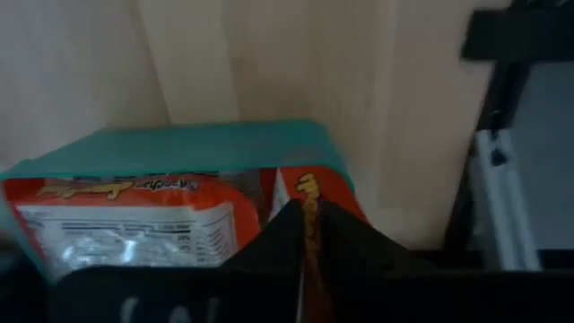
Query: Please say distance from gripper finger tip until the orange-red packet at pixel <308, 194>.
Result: 0.009 m.
